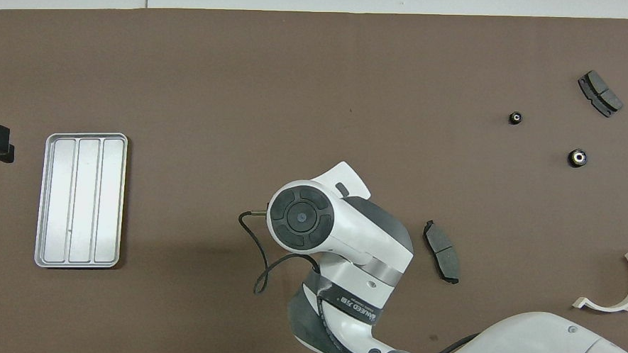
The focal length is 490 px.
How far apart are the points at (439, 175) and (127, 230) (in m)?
0.566
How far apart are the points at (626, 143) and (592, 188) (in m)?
0.108
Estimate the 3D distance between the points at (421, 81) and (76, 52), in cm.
65.7
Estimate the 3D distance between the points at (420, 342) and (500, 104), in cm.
45.9
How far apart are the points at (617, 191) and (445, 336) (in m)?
0.412
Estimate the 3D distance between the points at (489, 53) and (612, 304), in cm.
50.8
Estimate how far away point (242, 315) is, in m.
0.853
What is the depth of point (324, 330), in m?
0.545
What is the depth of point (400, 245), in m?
0.560
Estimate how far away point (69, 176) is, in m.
0.879
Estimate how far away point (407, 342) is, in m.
0.850
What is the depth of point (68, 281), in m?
0.852
